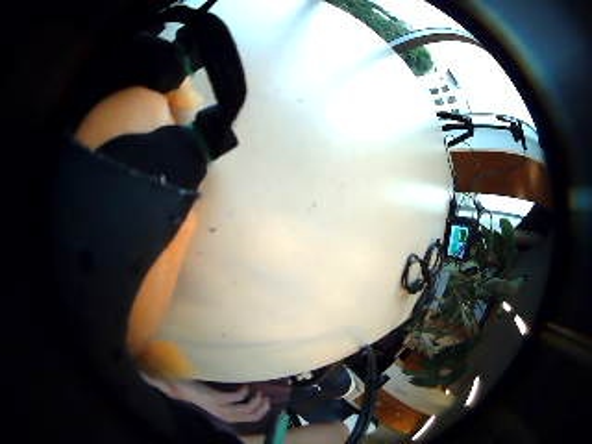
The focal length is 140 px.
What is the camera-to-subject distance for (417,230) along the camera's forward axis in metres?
0.159
